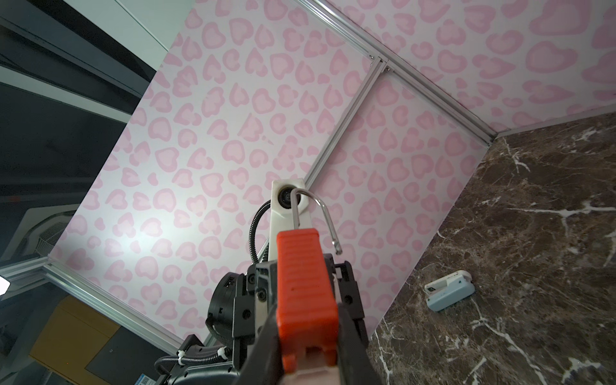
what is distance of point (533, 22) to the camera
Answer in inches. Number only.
15.0
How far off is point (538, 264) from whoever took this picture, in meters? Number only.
0.360
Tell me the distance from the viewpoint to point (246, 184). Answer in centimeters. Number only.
67.1
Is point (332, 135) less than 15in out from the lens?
No.
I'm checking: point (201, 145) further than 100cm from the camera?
No.
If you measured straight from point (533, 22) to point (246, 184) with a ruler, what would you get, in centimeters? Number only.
70.4
